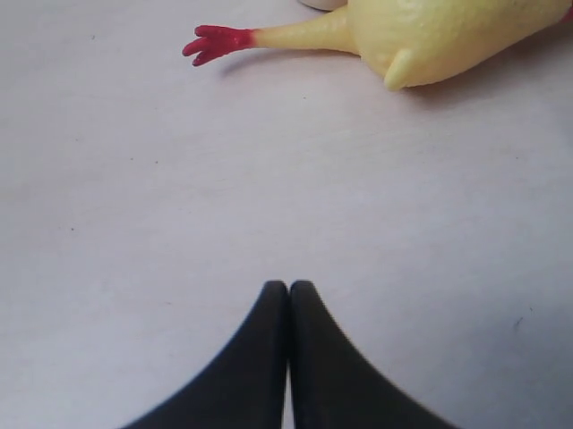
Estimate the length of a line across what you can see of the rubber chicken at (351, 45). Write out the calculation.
Physical span ≈ 18.9 cm
Opposite edges: (187, 45), (511, 45)
Span in the image = 511 - 187 = 324 px
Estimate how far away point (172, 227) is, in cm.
25.0
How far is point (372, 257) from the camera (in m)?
0.232
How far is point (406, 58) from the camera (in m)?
0.227
